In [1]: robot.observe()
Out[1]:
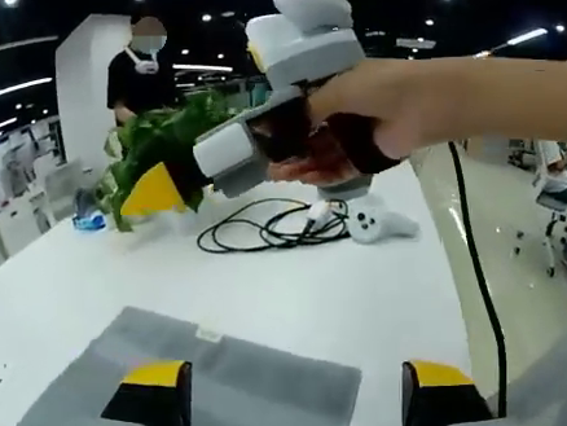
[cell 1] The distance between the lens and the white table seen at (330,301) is 13.6 inches.
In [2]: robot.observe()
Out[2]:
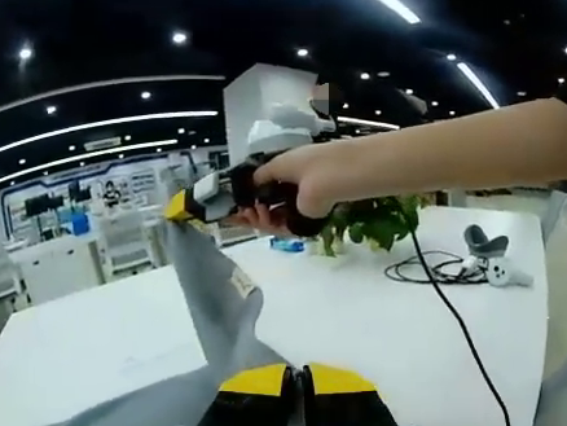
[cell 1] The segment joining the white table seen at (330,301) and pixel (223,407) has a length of 7.7 inches.
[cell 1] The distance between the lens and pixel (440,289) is 13.2 inches.
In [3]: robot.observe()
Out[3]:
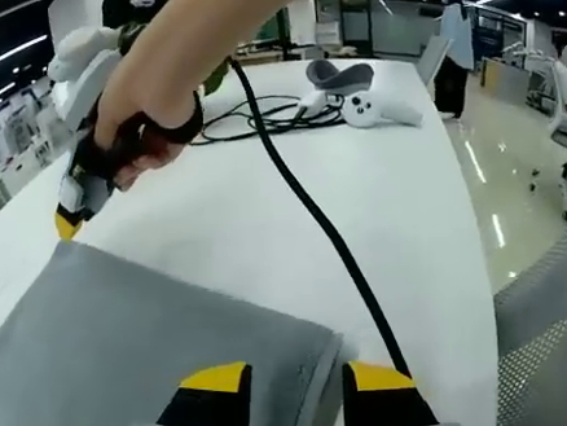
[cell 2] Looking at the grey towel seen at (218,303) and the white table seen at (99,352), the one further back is the white table.
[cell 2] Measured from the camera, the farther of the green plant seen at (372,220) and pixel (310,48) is pixel (310,48).
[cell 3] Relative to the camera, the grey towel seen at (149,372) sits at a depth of 5.9 inches.
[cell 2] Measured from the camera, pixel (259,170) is 10.3 inches away.
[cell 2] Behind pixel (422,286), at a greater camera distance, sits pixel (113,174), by 182.9 inches.
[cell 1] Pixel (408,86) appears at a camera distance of 5.2 inches.
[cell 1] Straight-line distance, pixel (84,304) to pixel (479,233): 111.6 inches.
